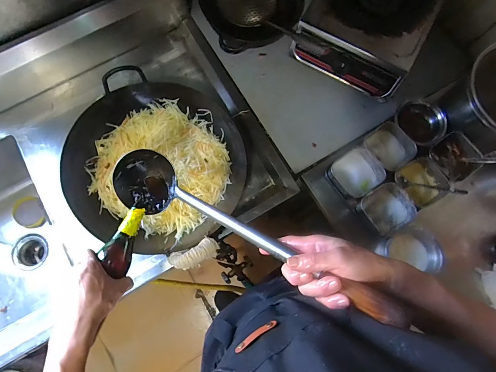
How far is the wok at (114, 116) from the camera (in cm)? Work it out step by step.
Edge pixels: (136, 66), (136, 253)
Real size: about 42.0 cm
Size in pixels = 253 - 66 = 187 px
Focal length: about 290 px
Distance from the camera = focal length * real size / size in pixels = 290 * 42.0 / 187 = 65.1 cm
